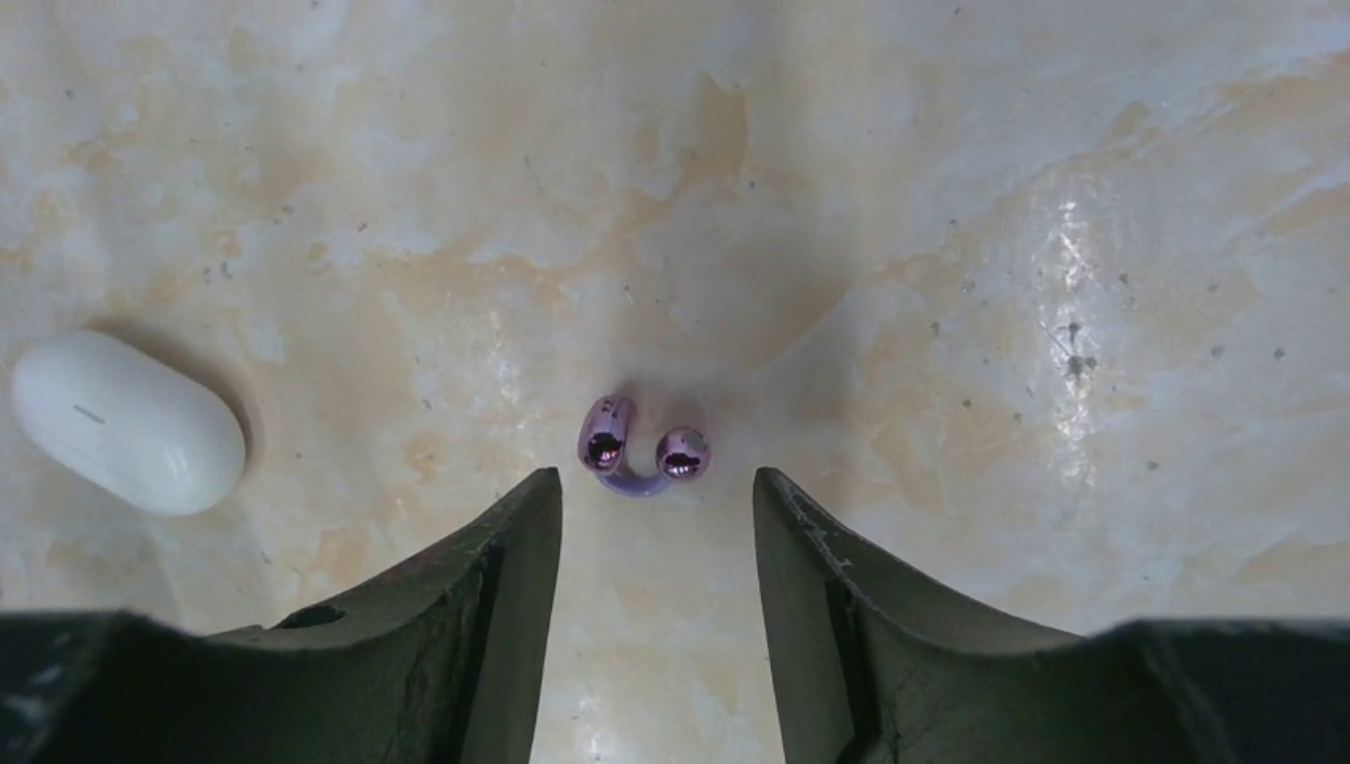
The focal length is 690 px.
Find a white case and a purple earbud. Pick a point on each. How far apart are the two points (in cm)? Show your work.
White case: pixel (129, 422), depth ≈ 18.0 cm
Purple earbud: pixel (685, 456), depth ≈ 15.5 cm
Difference across the image ≈ 14.6 cm
Depth difference = 18.0 - 15.5 = 2.5 cm
Total distance = √(difference across the image² + depth difference²) = √(14.6² + 2.5²) = 14.8 cm
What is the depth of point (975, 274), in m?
0.14
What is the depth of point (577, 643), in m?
0.19
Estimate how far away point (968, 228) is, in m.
0.14
